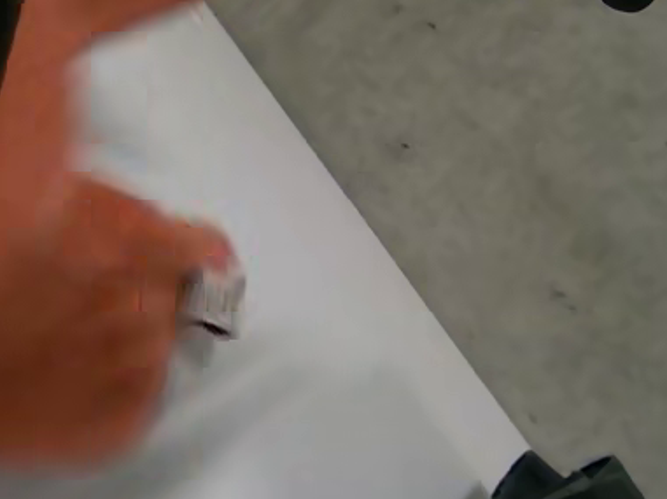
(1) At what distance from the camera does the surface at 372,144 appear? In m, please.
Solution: 0.694 m
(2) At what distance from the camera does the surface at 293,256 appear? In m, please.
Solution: 0.488 m
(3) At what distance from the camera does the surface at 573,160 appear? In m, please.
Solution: 0.631 m
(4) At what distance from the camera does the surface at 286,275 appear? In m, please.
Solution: 0.456 m
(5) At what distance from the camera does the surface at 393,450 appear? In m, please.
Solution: 0.426 m
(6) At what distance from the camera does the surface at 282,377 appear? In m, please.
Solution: 0.376 m
